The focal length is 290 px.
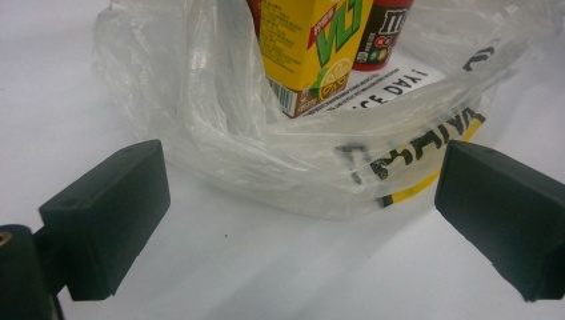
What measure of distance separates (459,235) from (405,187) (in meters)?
0.04

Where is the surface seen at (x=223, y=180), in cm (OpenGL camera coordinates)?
(-3.1, -1.1, -15.0)

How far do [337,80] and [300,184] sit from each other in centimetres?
11.8

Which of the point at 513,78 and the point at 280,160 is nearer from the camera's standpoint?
the point at 280,160

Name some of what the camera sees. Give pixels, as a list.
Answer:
- clear bag (320,174)

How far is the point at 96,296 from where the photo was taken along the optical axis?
0.200 feet

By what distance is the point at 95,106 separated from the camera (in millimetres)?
197

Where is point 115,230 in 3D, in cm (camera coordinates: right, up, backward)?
(-3.8, -1.6, -6.5)

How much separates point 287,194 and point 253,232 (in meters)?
0.03

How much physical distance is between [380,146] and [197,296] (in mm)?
110

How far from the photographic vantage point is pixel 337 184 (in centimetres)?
13.7

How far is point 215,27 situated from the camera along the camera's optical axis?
14.9cm

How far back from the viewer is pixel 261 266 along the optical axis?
13.6 cm

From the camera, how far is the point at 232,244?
0.465ft

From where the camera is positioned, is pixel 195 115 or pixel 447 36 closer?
pixel 195 115

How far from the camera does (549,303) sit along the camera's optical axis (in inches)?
5.45

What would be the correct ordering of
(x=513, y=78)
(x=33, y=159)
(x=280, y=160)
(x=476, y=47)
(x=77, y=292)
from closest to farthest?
1. (x=77, y=292)
2. (x=280, y=160)
3. (x=33, y=159)
4. (x=476, y=47)
5. (x=513, y=78)

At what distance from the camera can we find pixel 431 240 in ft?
0.51
